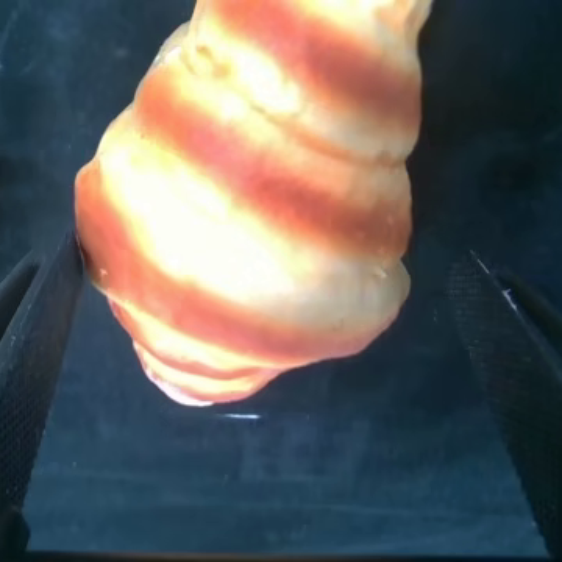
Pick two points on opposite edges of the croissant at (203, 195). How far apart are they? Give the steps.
Real span: about 6.8 cm
Endpoints: (75, 186), (411, 210)
Apparent span = sqrt((411 - 75)^2 + (210 - 186)^2) = 337 px
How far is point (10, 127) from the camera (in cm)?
12.6
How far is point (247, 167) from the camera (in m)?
0.085
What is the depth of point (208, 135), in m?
0.086
